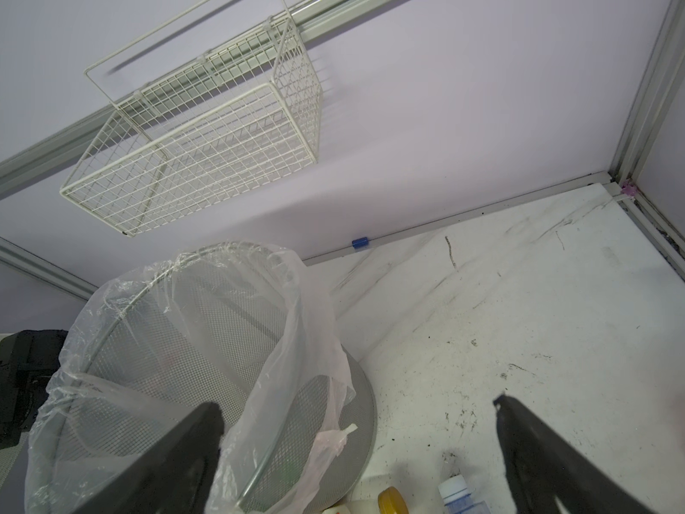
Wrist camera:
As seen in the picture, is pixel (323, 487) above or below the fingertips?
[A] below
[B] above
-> [A] below
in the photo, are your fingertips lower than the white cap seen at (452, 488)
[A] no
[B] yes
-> [A] no
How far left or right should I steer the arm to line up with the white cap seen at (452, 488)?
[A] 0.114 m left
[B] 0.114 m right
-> [B] 0.114 m right
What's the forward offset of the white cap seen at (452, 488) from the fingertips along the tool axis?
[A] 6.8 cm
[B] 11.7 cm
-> [B] 11.7 cm
